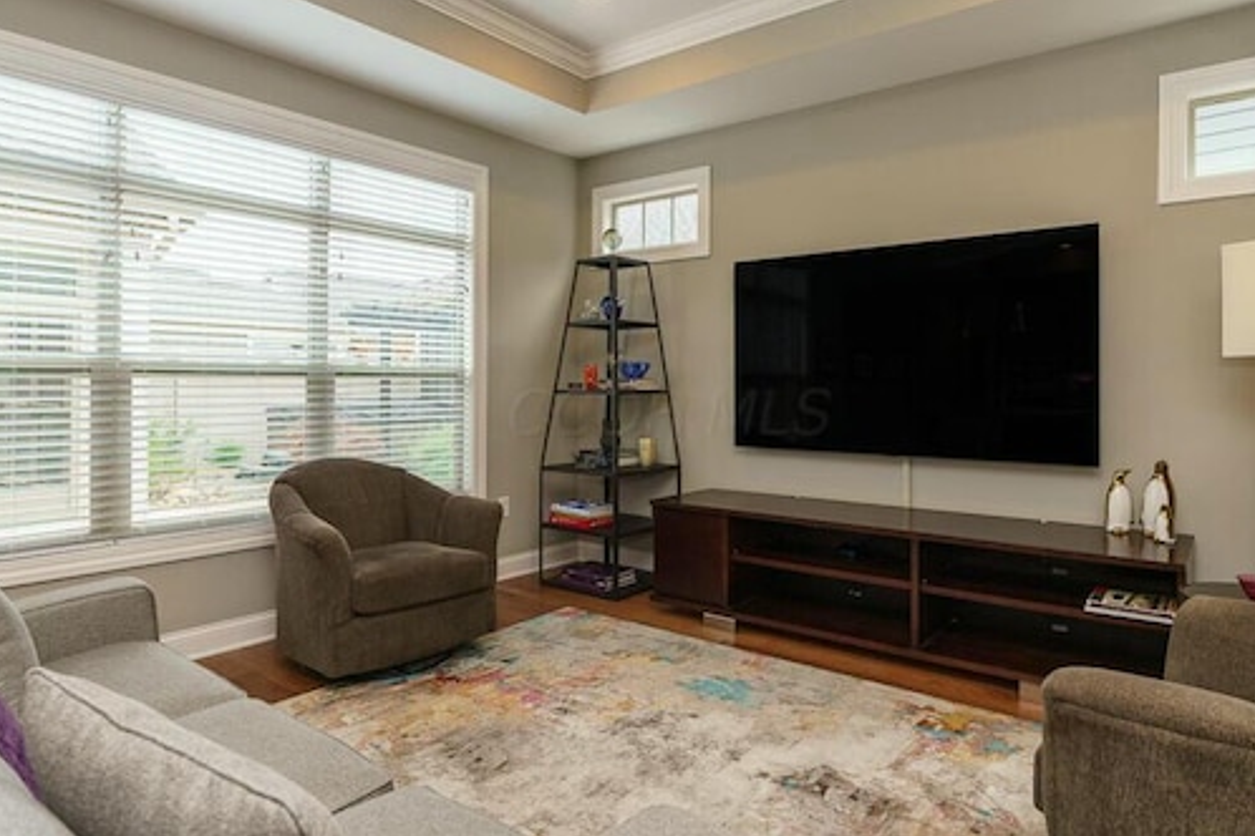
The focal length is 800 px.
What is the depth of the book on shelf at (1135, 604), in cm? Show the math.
Edges: (1085, 599), (1176, 612)
True span ≈ 32.2 cm
Span in the image = √((1176 - 1085)² + (612 - 599)²) = 92 px
Depth = focal length · true span / span in the image = 800 · 32.2 / 92 = 280.0 cm
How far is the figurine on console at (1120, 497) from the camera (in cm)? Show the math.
Edges: (1121, 468), (1118, 535)
True span ≈ 26.8 cm
Span in the image = √((1121 - 1118)² + (535 - 468)²) = 67 px
Depth = focal length · true span / span in the image = 800 · 26.8 / 67 = 320.0 cm
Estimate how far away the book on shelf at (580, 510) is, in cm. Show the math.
Edges: (548, 505), (612, 513)
True span ≈ 36.5 cm
Span in the image = √((612 - 548)² + (513 - 505)²) = 64 px
Depth = focal length · true span / span in the image = 800 · 36.5 / 64 = 456.2 cm
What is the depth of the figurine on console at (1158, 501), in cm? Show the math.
Edges: (1162, 459), (1156, 541)
True span ≈ 32.2 cm
Span in the image = √((1162 - 1156)² + (541 - 459)²) = 82 px
Depth = focal length · true span / span in the image = 800 · 32.2 / 82 = 314.1 cm
